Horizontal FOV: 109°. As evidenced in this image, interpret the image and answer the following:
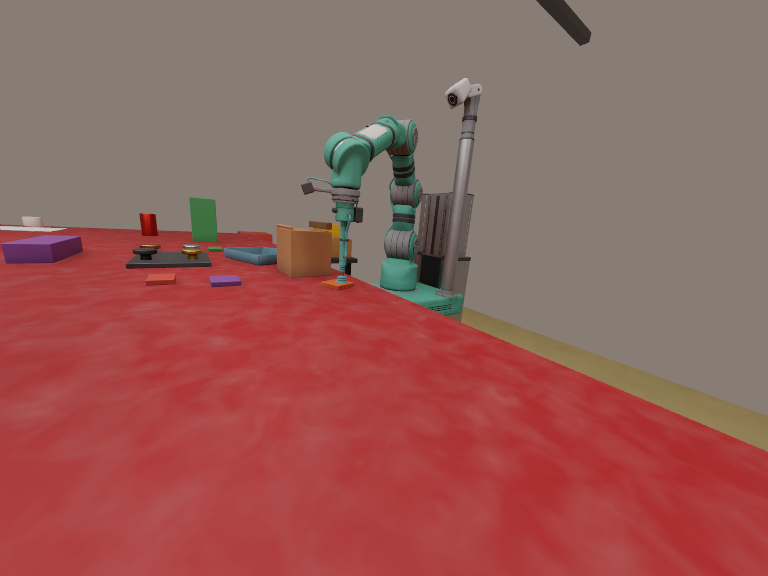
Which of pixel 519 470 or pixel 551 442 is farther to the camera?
pixel 551 442

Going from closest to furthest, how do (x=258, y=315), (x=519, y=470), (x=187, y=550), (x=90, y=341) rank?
(x=187, y=550)
(x=519, y=470)
(x=90, y=341)
(x=258, y=315)

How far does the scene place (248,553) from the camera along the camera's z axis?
138 mm

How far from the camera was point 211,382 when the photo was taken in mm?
271

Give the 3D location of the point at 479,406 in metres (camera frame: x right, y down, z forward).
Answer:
(0.093, 0.116, 0.266)

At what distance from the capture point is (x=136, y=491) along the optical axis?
16.3 centimetres

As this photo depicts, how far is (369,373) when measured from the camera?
0.309 metres

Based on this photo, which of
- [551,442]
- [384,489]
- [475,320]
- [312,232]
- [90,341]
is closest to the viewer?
[384,489]

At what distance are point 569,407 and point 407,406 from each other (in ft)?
0.546

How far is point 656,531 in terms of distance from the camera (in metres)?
0.163

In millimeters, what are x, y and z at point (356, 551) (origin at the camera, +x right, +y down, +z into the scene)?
(-14, 137, 142)

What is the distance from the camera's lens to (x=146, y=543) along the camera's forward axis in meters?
0.138

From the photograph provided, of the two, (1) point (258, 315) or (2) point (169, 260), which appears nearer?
(1) point (258, 315)

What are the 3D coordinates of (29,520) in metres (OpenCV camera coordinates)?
(-0.188, 0.123, 0.144)

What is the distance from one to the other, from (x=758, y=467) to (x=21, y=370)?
0.659 m

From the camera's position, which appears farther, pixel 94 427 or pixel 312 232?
pixel 312 232

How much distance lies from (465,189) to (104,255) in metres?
1.213

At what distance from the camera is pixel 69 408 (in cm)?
22.4

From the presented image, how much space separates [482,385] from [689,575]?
0.568ft

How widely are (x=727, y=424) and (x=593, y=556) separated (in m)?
2.725

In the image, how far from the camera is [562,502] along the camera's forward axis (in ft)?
0.579

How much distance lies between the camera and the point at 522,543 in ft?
0.496

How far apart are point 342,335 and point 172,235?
176.6cm
